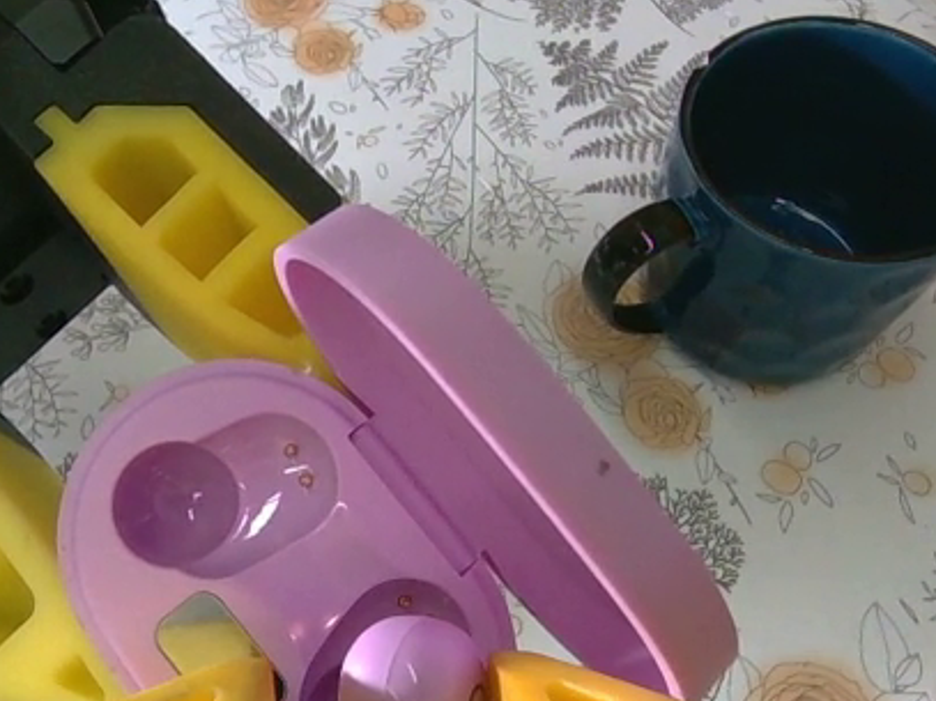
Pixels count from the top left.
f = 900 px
Q: If the dark blue mug were slid straight up to the top edge of the photo, would it still be in the right half?
A: Yes.
Q: Moving sideways at a steady speed, the dark blue mug would exit the picture quickest by heading which way, right or left?
A: Right.
